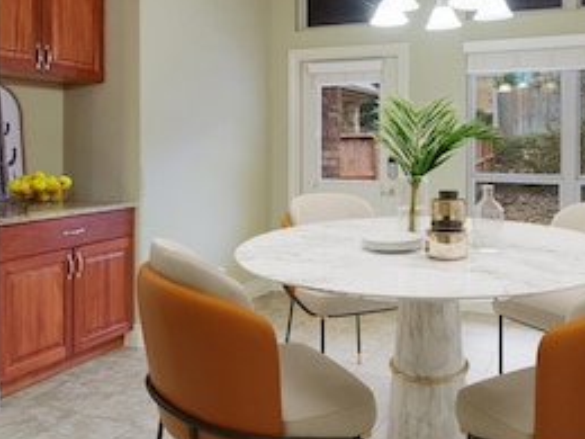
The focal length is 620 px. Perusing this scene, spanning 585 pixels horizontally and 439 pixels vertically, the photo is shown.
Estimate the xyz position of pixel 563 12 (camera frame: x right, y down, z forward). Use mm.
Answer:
(1866, -1429, 3999)

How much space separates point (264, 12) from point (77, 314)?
278cm

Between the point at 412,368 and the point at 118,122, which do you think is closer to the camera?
the point at 412,368

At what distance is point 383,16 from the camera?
2.47 m

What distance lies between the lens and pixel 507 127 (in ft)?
14.3

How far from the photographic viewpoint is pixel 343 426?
5.31 feet

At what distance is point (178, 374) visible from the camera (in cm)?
159

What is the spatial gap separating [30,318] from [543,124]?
344cm

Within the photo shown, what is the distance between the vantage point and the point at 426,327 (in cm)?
204

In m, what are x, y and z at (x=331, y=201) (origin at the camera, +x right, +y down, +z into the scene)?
(0.21, -0.11, 3.17)

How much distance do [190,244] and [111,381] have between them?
1.10 m

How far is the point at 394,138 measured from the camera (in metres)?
2.15

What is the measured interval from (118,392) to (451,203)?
2028 mm

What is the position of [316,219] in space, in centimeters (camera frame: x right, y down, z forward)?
(13, -2, 310)

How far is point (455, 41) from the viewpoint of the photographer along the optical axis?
4.36 m

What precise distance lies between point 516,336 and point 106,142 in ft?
9.15

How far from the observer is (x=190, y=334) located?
151 cm

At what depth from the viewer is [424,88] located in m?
4.50

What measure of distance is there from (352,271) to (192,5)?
2.88m

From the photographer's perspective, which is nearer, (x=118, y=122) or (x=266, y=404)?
(x=266, y=404)

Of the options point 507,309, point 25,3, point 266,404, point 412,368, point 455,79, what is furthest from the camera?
point 455,79

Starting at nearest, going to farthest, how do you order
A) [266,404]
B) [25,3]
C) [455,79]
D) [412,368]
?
[266,404], [412,368], [25,3], [455,79]

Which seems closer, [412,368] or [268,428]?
[268,428]
